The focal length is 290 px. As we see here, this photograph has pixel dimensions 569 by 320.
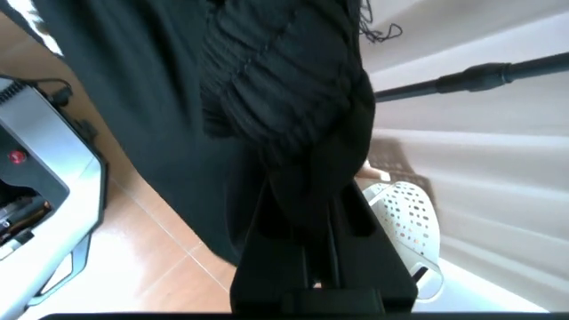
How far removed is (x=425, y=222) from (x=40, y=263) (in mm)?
1154

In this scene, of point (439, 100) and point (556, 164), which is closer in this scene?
point (556, 164)

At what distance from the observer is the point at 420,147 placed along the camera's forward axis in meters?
0.961

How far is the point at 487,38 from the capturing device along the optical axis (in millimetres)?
554

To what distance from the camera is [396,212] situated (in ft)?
3.625

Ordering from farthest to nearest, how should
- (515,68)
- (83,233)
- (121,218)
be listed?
(121,218) > (83,233) > (515,68)

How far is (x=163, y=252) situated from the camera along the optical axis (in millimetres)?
1055

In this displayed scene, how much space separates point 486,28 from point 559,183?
39.2cm

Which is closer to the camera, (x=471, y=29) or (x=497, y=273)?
(x=471, y=29)

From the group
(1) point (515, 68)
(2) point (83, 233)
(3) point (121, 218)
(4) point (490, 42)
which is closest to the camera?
(1) point (515, 68)

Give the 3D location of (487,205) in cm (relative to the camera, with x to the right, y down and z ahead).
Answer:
(62.9, 13.7, 86.6)

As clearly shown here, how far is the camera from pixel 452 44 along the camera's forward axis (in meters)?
0.631

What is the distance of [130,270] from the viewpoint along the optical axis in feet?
3.353

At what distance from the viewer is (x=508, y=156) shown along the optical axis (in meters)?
0.699

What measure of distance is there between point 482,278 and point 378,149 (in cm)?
64.9

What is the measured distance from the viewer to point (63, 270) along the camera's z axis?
2.462 ft

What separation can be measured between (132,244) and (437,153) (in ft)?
3.591

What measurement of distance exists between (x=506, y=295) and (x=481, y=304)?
9.0cm

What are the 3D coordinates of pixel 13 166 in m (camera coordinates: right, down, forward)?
(-0.620, 0.013, 0.649)

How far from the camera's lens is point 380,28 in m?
0.790

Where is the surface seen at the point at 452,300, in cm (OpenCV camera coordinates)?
(67.2, 55.2, 111.2)

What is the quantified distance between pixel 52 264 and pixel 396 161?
1142 mm
